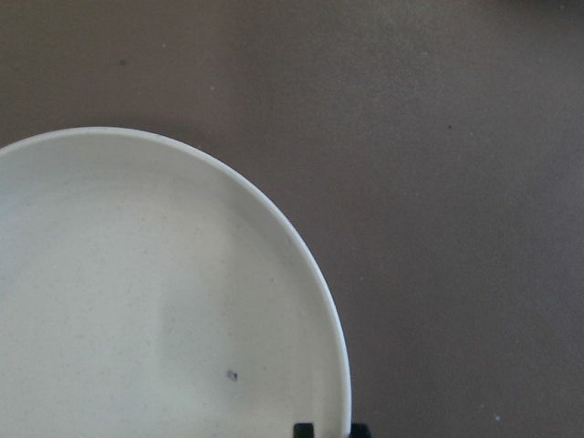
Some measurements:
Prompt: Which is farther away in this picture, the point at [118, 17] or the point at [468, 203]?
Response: I'd go with the point at [118, 17].

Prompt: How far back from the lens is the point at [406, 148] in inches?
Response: The camera is 7.0 in from the point at [406, 148].

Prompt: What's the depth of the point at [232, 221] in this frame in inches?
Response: About 6.9 in.

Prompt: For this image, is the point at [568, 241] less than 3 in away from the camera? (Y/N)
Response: N.

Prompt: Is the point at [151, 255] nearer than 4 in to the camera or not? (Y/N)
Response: N.

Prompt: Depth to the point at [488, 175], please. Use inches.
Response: 6.8 in or so.

